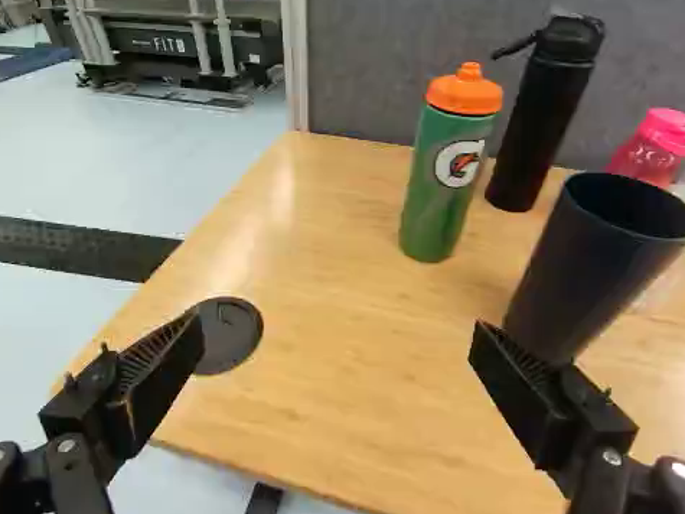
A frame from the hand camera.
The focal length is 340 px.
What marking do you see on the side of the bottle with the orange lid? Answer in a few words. A white G with an orange bolt
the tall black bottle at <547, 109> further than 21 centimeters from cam Yes
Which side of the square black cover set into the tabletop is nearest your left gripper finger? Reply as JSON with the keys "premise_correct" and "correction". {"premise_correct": false, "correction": "The black cover set into the tabletop is round, not square."}
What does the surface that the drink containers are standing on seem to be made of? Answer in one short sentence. It seems to be made of light-coloured wood.
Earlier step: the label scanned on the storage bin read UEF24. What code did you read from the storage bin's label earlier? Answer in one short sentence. The storage bin's label read UEF24.
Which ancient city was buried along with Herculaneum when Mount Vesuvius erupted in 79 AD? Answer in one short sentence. Pompeii was buried by that eruption.
